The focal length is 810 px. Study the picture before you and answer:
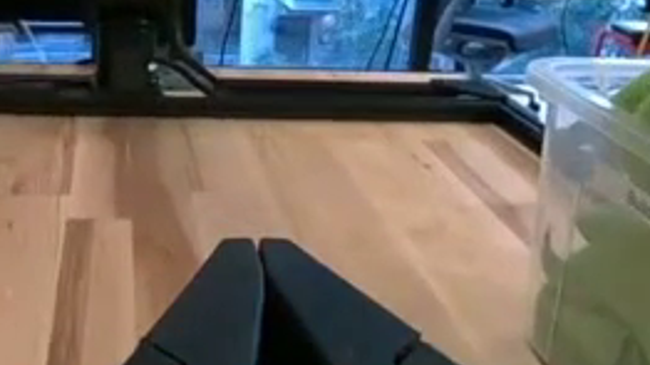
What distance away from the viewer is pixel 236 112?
0.770m

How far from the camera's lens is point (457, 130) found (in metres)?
0.808

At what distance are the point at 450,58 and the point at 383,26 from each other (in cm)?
50.5

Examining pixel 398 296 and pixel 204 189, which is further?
pixel 204 189

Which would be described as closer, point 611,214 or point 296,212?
point 611,214

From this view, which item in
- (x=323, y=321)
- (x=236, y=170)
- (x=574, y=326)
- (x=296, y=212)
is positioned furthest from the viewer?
(x=236, y=170)

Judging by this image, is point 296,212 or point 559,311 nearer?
point 559,311

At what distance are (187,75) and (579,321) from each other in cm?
47.6

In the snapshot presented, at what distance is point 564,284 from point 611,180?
77 mm

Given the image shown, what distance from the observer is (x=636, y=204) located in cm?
35.2

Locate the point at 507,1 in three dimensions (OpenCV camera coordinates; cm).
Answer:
(55.8, -57.1, 262.7)

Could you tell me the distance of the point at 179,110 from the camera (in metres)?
0.752

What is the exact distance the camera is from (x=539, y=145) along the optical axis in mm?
778

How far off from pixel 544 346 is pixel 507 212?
0.640ft

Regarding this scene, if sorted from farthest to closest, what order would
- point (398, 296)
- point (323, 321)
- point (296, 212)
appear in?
point (296, 212) → point (398, 296) → point (323, 321)

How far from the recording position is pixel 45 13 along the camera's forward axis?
102.5 cm

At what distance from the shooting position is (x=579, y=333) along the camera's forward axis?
0.417 meters

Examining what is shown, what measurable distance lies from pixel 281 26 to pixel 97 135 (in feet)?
8.561

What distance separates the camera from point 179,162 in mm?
648

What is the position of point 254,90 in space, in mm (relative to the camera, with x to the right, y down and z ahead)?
(-73, -93, 812)

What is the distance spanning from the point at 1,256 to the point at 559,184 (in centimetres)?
31.8

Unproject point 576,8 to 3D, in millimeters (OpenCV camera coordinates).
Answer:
(817, -580, 2815)

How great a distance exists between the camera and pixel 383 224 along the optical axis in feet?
1.921
